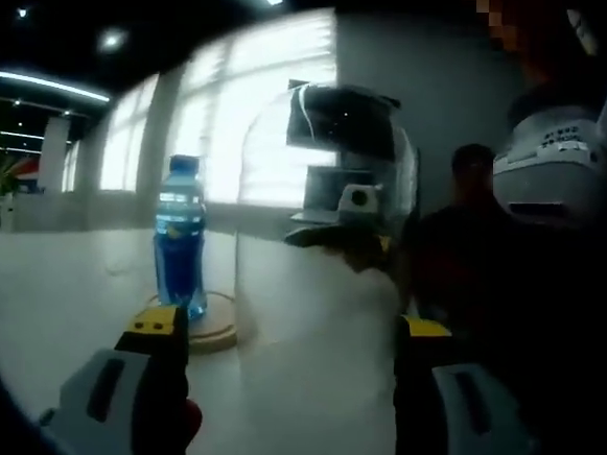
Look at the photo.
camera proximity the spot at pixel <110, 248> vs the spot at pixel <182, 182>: spot at pixel <182, 182>
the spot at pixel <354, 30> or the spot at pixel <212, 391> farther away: spot at pixel <354, 30>
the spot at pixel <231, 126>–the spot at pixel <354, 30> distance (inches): 52
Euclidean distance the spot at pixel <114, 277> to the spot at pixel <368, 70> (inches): 67
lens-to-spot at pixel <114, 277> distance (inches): 14
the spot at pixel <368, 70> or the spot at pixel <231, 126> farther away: spot at pixel <231, 126>
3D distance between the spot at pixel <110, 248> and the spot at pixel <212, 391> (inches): 27
